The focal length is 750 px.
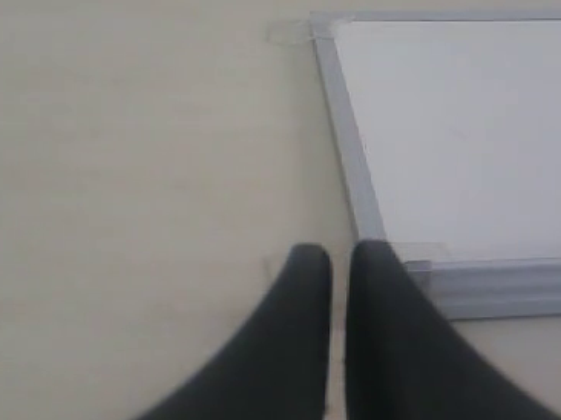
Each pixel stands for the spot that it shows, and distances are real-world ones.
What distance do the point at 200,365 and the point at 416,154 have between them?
0.187m

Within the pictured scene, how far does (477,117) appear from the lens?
18.59 inches

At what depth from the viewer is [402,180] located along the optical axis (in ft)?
1.386

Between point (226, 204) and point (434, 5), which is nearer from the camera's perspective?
point (226, 204)

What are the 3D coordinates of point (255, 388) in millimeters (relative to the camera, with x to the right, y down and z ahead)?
(-2, 17, 76)

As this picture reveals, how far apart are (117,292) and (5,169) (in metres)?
0.119

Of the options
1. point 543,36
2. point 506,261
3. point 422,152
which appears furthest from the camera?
point 543,36

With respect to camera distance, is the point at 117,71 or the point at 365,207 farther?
the point at 117,71

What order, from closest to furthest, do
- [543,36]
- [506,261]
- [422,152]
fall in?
[506,261] → [422,152] → [543,36]

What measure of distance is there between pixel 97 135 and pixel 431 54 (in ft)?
0.791

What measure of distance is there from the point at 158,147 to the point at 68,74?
0.107m

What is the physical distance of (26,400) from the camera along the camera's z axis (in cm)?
31.7

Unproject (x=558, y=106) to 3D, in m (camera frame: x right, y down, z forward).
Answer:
(0.183, -0.068, 0.482)

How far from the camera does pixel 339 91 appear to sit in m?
0.490

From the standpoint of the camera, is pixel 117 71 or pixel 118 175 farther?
pixel 117 71

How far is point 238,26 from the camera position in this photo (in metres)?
0.563

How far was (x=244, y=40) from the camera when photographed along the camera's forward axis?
547mm

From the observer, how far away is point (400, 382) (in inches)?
3.03

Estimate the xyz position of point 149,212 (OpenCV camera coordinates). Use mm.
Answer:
(-68, 1, 403)

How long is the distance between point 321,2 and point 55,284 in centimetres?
33.7

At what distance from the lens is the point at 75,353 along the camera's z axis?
335mm

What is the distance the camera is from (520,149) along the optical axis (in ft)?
1.461

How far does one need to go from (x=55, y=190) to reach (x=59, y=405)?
13.7cm
